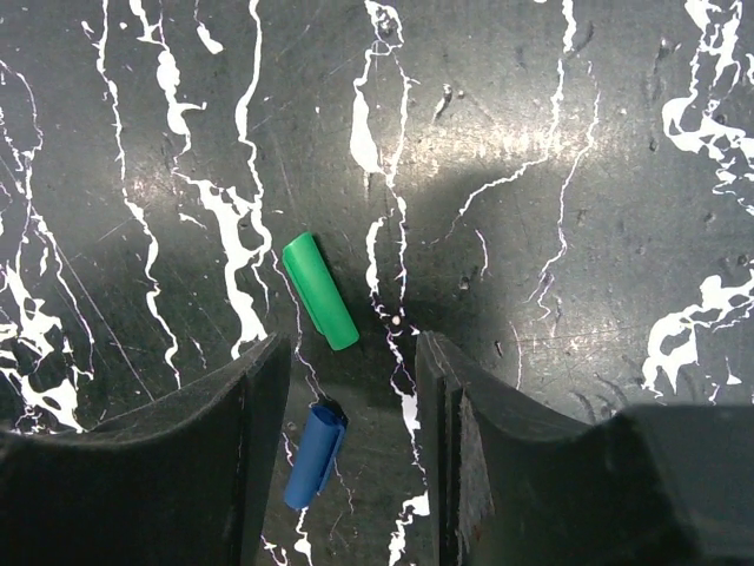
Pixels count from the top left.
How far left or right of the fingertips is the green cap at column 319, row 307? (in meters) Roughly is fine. 0.01 meters left
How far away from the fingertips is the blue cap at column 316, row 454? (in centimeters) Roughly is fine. around 5 centimeters
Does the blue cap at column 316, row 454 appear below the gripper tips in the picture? yep
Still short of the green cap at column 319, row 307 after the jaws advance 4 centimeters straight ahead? nope
